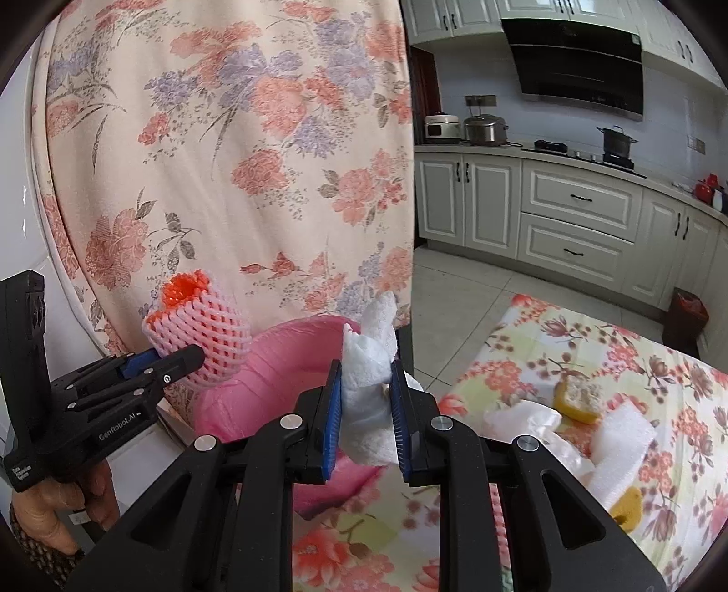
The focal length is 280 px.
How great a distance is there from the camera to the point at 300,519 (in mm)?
252

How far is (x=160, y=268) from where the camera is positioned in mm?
293

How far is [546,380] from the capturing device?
1.021ft

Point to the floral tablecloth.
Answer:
(613, 360)

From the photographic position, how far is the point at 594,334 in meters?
0.350

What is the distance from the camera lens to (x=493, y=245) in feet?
5.400

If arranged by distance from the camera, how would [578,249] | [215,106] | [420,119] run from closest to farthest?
[215,106] → [578,249] → [420,119]

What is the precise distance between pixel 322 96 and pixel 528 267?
1595 mm

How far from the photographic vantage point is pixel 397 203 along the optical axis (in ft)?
1.967

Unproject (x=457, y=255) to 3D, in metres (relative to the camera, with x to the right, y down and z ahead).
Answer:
(0.654, -0.326, 1.906)

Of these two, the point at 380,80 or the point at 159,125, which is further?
the point at 380,80

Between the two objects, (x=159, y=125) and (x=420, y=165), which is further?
(x=420, y=165)

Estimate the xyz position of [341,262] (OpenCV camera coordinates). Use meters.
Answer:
(-0.046, -0.073, 0.534)

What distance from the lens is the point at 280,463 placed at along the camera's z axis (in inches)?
2.41

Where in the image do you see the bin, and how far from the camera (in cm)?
[277,369], 39.8 cm

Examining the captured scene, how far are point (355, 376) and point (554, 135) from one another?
211.1 centimetres

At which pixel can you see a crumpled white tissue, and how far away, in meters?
(369, 392), 0.115 meters

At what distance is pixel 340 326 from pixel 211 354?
20.5 centimetres

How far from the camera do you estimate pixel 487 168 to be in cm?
140.9

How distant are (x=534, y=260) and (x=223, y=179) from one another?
5.528 feet
